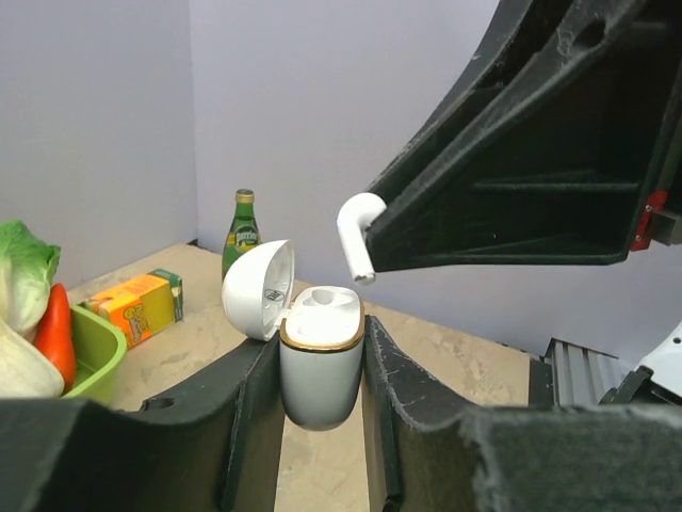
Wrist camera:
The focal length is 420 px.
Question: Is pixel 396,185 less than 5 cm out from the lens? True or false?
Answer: False

